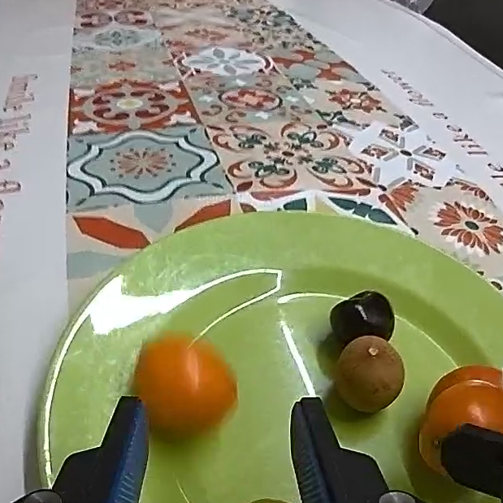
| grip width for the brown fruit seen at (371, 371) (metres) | 0.03 |
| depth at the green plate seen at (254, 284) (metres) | 0.23 |
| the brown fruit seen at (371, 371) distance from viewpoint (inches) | 7 |
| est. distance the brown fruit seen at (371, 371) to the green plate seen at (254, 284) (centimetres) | 7 |
